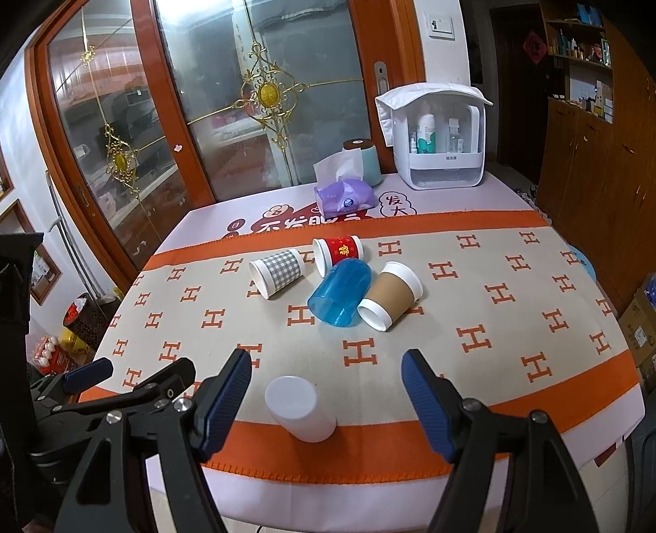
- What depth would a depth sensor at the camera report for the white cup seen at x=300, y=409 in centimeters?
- 21.2 cm.
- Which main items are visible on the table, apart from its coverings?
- Cups, a tissue pack, a cylindrical container and a storage caddy
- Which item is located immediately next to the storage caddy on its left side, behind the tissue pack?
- A cylindrical container is next to the caddy, behind the tissue pack.
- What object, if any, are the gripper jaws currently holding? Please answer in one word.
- Nothing
